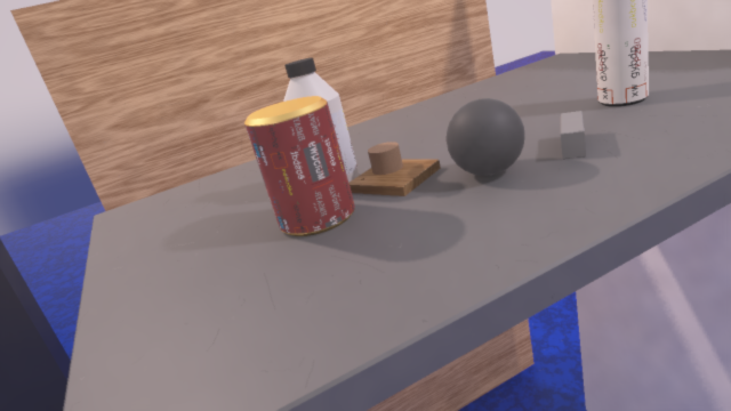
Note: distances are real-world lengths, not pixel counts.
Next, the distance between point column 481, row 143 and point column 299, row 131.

~0.157 m

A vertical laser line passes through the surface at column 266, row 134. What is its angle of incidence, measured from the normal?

~90 deg

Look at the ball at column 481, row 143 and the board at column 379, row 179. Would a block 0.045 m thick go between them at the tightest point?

no

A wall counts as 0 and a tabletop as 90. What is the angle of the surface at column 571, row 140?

~0 deg

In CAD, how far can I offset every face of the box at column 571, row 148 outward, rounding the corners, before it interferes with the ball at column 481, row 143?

~0.033 m

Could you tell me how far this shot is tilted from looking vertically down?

~68 deg

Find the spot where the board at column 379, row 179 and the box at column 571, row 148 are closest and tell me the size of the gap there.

~0.120 m

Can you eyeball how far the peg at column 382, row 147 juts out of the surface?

~0.024 m

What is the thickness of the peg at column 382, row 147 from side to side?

~0.033 m

